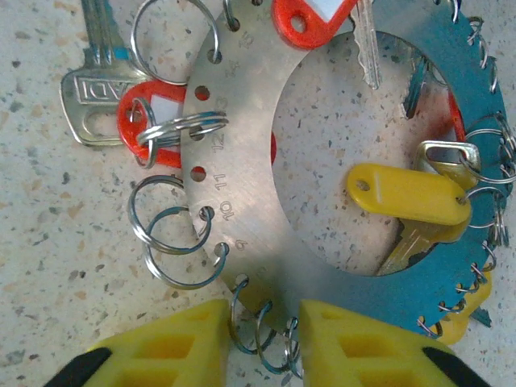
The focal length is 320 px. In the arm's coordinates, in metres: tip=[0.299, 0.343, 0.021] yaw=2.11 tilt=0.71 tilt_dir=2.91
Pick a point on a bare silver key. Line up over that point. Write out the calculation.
Bare silver key: at (93, 97)
Spot straight below the gripper: (257, 310)
Error right in the image ≈ -0.044 m
Error up in the image ≈ 0.060 m
Image right, in the arm's axes = (cos(yaw), sin(yaw)) = (cos(2.11), sin(2.11)) = (-0.513, 0.858)
Image up, in the arm's axes = (-sin(yaw), cos(yaw)) = (-0.858, -0.513)
Move = error right × image right + error up × image up = -0.044 × (-0.513, 0.858) + 0.060 × (-0.858, -0.513) = (-0.029, -0.069) m
Goal = tip + move = (0.299, 0.343) + (-0.029, -0.069) = (0.270, 0.274) m
Length of the move = √((-0.029)² + (-0.069)²) = 0.075 m
Lined up already (within 0.02 m)? 0.075 ≥ 0.02, so no
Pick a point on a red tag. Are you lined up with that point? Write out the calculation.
Red tag: at (168, 108)
Spot straight below the gripper: (257, 310)
Error right in the image ≈ -0.025 m
Error up in the image ≈ 0.059 m
Image right, in the arm's axes = (cos(yaw), sin(yaw)) = (cos(2.11), sin(2.11)) = (-0.513, 0.858)
Image up, in the arm's axes = (-sin(yaw), cos(yaw)) = (-0.858, -0.513)
Move = error right × image right + error up × image up = -0.025 × (-0.513, 0.858) + 0.059 × (-0.858, -0.513) = (-0.038, -0.052) m
Goal = tip + move = (0.299, 0.343) + (-0.038, -0.052) = (0.261, 0.291) m
Length of the move = √((-0.038)² + (-0.052)²) = 0.064 m
Lined up (within 0.02 m)? 0.064 ≥ 0.02, so no
